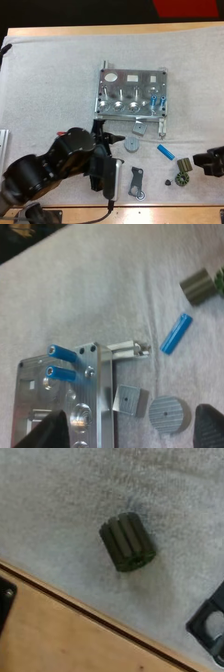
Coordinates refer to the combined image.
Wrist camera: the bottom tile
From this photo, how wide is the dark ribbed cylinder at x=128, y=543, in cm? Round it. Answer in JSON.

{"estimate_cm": 4}

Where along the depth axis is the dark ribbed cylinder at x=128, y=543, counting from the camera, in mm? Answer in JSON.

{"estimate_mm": 493}

